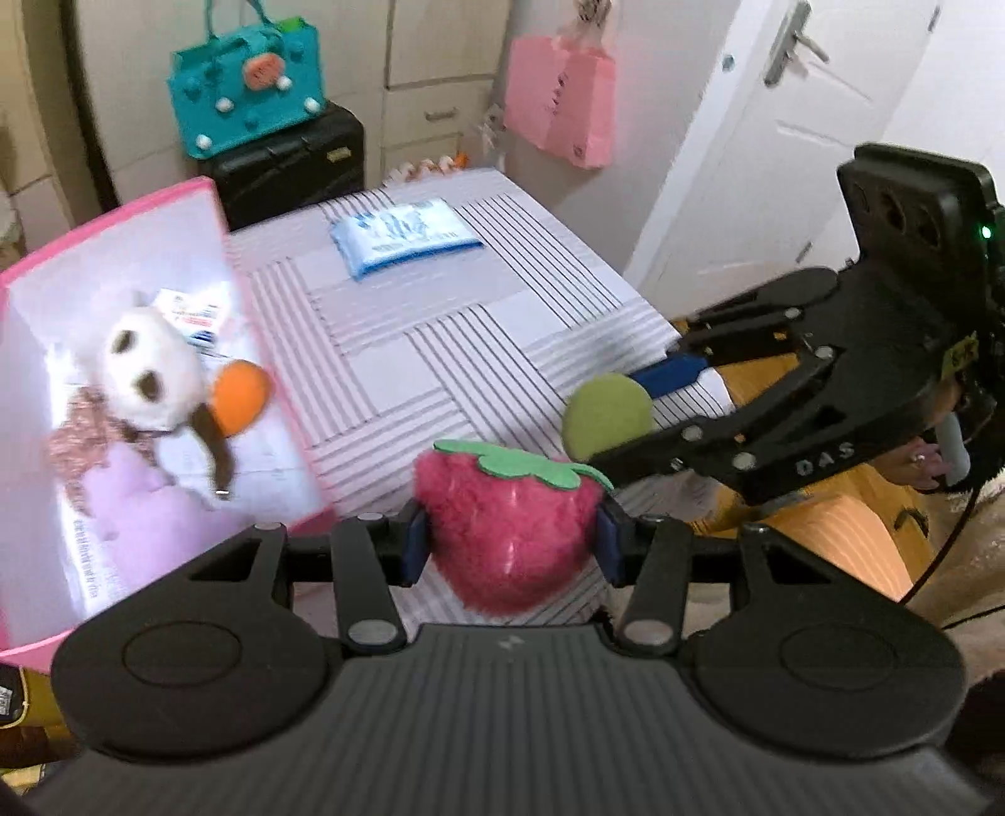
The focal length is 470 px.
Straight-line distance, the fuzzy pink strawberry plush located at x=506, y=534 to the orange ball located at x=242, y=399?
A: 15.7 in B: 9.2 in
B
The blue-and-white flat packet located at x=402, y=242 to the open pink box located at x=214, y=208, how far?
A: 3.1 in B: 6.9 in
B
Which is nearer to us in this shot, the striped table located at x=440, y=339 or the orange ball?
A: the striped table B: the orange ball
B
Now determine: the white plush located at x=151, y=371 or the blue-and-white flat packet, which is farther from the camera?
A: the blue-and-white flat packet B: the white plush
A
